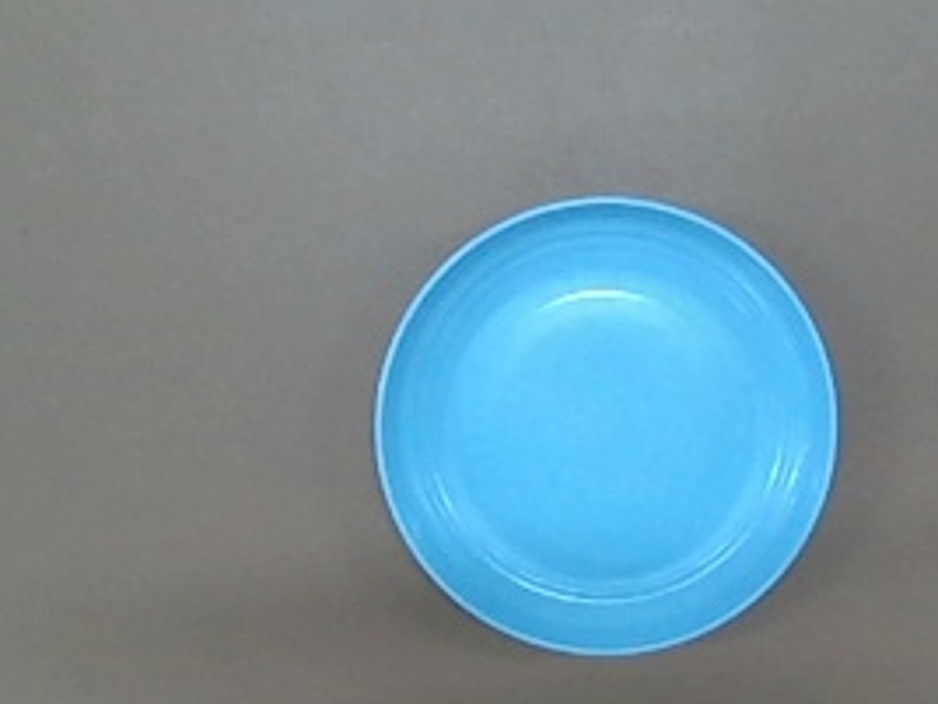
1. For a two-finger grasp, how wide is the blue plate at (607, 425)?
Around 198 millimetres, I'd say.
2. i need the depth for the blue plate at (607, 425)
I'd estimate 599 millimetres.
